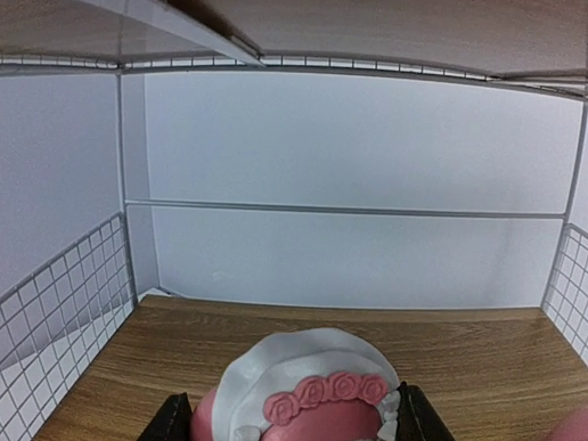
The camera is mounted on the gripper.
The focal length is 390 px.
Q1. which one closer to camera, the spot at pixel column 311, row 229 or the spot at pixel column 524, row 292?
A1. the spot at pixel column 524, row 292

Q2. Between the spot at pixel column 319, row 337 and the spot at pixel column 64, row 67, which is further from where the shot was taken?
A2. the spot at pixel column 64, row 67

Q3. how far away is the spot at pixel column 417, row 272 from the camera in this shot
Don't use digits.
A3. fifty-one centimetres

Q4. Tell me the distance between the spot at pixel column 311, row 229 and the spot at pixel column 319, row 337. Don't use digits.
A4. forty-nine centimetres

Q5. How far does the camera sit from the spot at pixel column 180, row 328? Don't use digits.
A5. twenty-three centimetres

